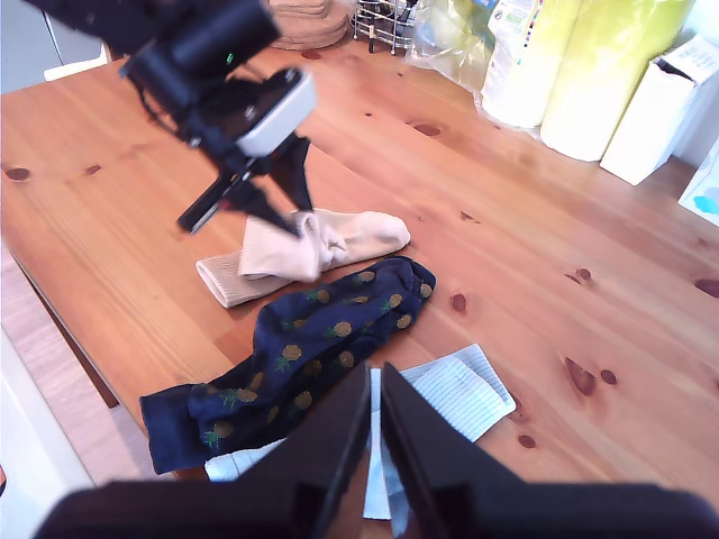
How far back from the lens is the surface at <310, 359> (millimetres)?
Around 418 millimetres.
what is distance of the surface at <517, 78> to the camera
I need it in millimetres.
Around 689 millimetres.
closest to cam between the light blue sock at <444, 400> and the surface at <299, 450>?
The surface at <299, 450>.
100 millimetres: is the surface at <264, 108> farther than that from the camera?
Yes.
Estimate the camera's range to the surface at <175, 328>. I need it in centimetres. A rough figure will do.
Around 47 centimetres.
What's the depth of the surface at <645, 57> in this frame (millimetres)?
Around 598 millimetres.
